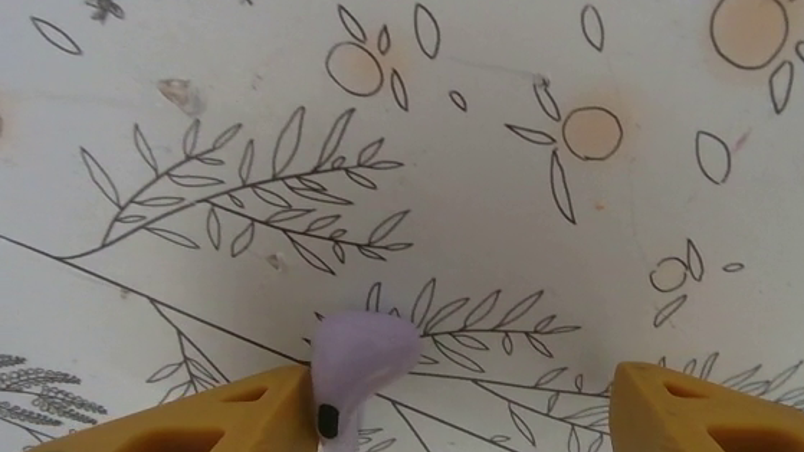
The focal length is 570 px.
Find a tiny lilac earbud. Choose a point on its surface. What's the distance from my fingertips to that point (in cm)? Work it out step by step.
Where the fingertips would meet: at (465, 394), depth: about 9.4 cm
Tiny lilac earbud: at (366, 350), depth: about 8.4 cm
Forward = object depth - fingertip depth = 8.4 - 9.4 = -1.0 cm
Right of the fingertips: about -1.5 cm
Down from the fingertips: about -1.0 cm
Distance = sqrt(forward^2 + right^2 + down^2) = sqrt((-1.0)^2 + (-1.5)^2 + (-1.0)^2) = 2.1 cm
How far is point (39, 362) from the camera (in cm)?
9.6
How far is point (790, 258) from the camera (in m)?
0.086
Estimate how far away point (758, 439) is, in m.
0.072
